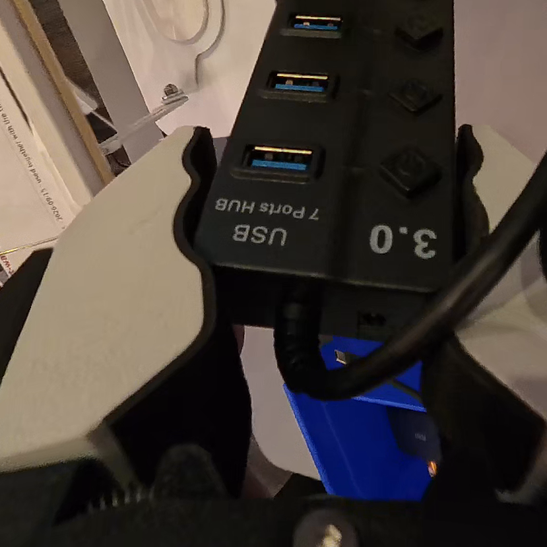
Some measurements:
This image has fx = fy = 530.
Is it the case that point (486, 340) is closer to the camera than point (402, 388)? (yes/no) Yes.
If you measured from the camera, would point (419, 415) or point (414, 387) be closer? point (414, 387)
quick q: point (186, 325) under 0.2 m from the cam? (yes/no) Yes.
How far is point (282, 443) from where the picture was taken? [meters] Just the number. 0.695
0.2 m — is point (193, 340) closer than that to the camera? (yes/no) Yes.
